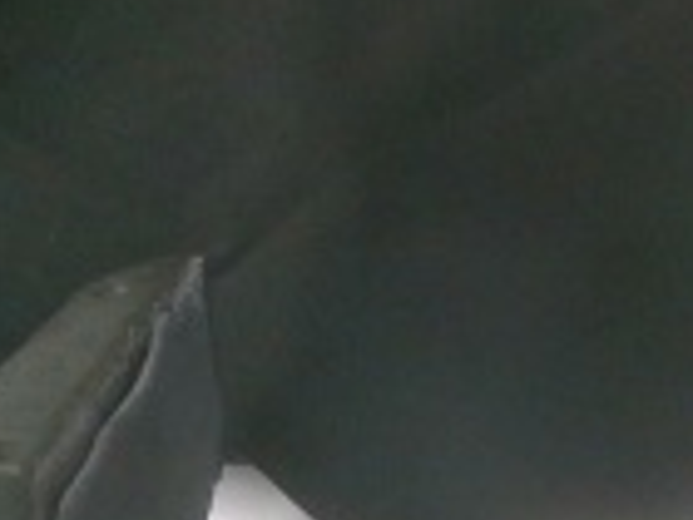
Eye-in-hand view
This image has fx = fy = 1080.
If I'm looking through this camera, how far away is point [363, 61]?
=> 17.3cm
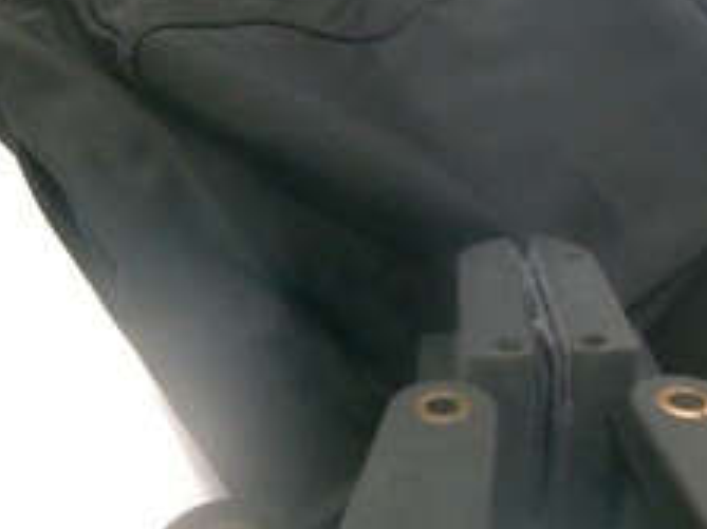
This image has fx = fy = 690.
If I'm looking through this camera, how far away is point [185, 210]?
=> 17.8cm
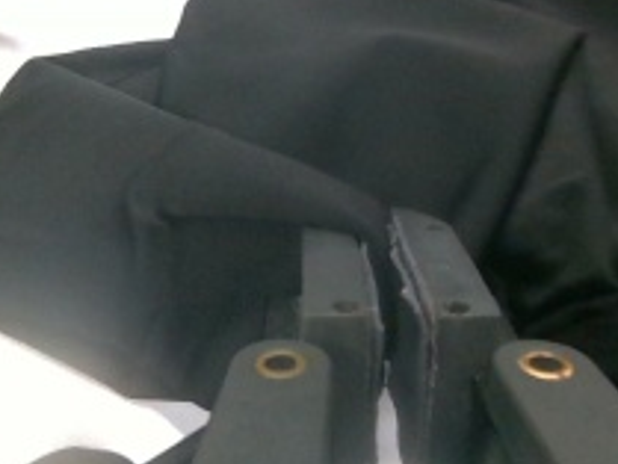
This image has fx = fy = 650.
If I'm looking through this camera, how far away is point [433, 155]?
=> 13.6cm
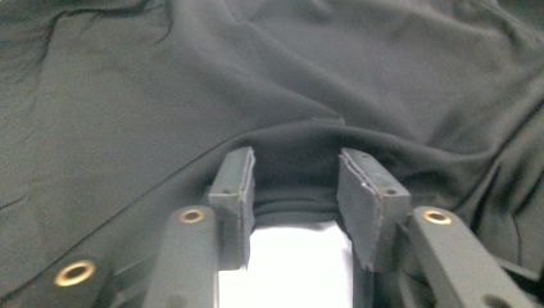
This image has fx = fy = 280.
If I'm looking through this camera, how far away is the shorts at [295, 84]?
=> 13.0cm
